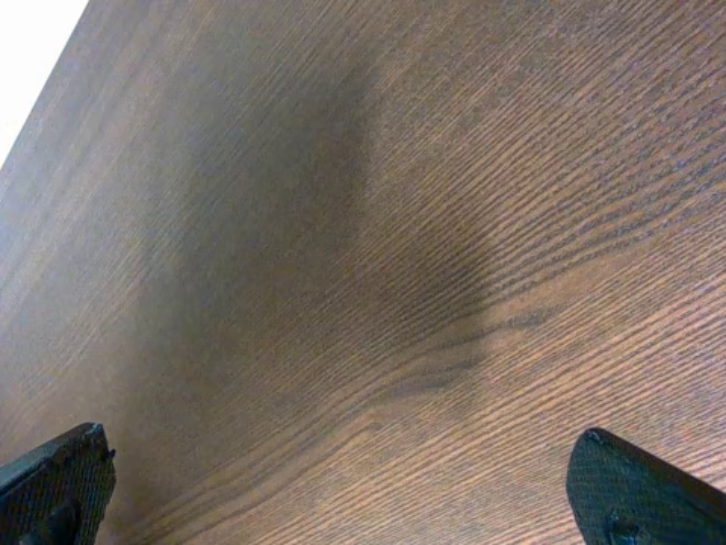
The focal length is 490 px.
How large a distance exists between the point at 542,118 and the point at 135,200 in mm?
288

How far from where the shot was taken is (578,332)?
196 mm

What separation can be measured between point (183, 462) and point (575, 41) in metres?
0.32

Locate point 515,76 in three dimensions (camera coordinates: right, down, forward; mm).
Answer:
(65, -84, 213)

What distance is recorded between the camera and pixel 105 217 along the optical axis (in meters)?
0.38

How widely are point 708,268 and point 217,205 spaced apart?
0.26 meters

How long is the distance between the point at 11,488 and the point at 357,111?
0.744 ft

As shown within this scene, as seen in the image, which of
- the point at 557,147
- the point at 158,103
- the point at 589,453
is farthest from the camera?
the point at 158,103

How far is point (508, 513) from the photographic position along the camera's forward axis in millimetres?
208

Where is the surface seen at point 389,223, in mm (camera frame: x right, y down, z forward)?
(13, -24, 243)

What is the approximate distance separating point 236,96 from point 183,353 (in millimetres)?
171

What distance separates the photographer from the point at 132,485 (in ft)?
1.14

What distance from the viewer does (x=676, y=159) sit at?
0.18 meters

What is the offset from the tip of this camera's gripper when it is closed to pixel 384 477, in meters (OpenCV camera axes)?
(0.015, 0.065, 0.145)

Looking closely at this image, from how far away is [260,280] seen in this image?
0.29 meters

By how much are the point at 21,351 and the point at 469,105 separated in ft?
1.51

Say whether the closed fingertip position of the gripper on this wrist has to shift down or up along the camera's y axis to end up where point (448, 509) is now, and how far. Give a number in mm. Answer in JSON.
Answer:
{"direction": "down", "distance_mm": 72}

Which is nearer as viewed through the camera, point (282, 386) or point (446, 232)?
point (446, 232)

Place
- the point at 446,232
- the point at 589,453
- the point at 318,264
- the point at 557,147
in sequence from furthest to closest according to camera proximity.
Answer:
the point at 318,264
the point at 446,232
the point at 557,147
the point at 589,453

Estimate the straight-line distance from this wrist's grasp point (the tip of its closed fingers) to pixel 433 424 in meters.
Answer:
0.14

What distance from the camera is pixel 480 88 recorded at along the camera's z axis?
0.726 feet

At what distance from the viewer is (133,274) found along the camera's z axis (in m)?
0.35

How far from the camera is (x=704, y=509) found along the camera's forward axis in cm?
6.5

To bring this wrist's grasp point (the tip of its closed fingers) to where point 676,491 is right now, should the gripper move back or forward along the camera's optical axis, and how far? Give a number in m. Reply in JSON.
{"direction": "back", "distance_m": 0.025}

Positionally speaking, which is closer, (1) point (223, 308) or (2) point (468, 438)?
(2) point (468, 438)

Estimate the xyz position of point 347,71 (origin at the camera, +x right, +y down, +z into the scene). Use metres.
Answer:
(-0.009, -0.107, 0.260)

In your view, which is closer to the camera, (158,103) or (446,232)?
(446,232)
